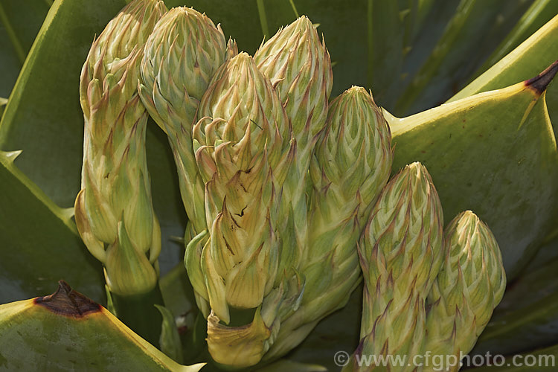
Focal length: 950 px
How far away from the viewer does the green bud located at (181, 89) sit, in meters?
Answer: It's roughly 0.386 meters from the lens.
